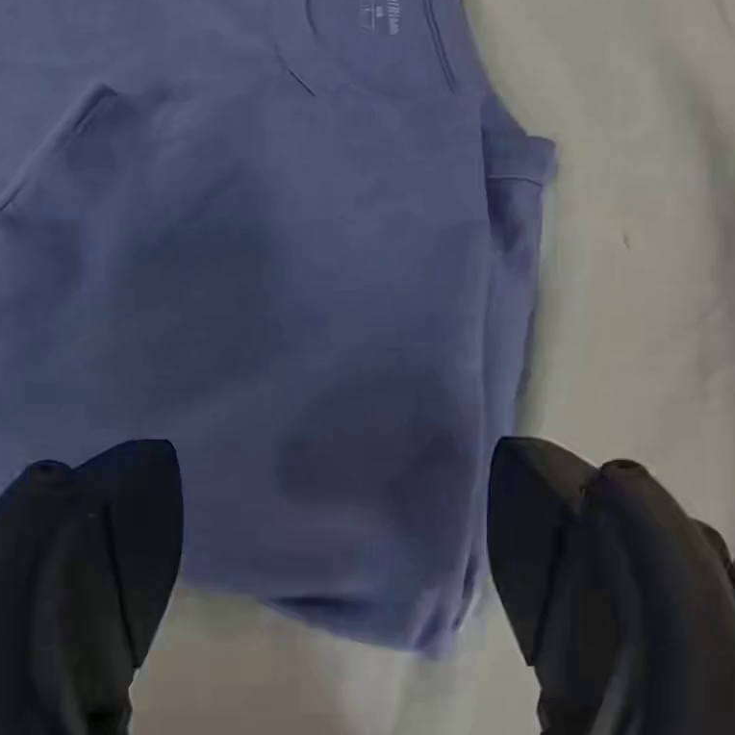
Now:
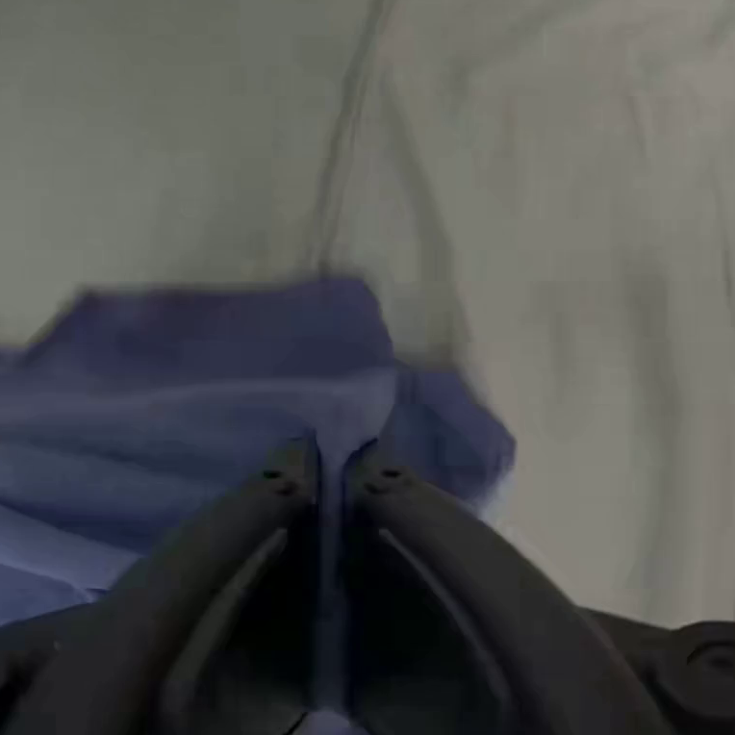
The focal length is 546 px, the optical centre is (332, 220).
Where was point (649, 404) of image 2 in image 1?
[678, 102]
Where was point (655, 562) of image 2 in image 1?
[733, 251]
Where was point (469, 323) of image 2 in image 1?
[486, 33]
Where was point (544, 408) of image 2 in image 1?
[576, 98]
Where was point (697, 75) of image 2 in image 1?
out of view
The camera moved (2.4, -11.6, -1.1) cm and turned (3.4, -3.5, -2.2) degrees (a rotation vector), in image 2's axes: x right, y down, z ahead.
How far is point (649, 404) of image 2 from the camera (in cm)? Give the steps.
In image 1: (678, 102)
Lens distortion: too large to triangulate
Depth by eye: about 20.9 cm
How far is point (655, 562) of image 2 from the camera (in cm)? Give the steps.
In image 1: (733, 251)
Lens distortion: too large to triangulate
Depth by eye: about 17.1 cm
